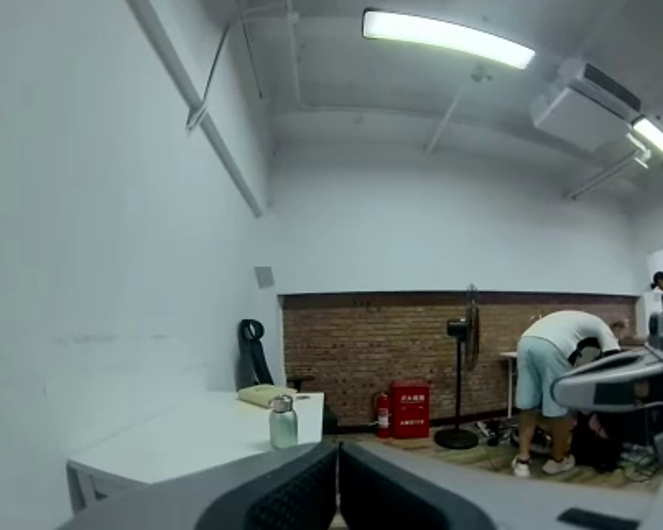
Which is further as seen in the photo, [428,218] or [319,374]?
[428,218]

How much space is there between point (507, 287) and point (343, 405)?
2.257m

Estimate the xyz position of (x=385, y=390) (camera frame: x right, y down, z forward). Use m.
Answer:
(0.563, 1.278, 2.290)

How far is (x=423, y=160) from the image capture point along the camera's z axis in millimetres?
2833

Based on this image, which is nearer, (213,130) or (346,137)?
(213,130)

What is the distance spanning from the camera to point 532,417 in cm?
124.6

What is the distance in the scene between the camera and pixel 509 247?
101.65 inches

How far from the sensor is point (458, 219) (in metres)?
2.639

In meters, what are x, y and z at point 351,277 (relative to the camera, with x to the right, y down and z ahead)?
(0.194, 0.118, 2.447)

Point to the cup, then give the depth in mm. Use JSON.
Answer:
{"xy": [285, 420], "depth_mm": 542}

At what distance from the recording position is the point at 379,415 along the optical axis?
2109 mm

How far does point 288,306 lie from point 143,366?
1.815 m

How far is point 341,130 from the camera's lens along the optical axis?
2728mm

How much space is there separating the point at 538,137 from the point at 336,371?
3.666m

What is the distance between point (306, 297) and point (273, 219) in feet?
2.795

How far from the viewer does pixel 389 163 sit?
2802 mm

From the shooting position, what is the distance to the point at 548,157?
8.787 ft
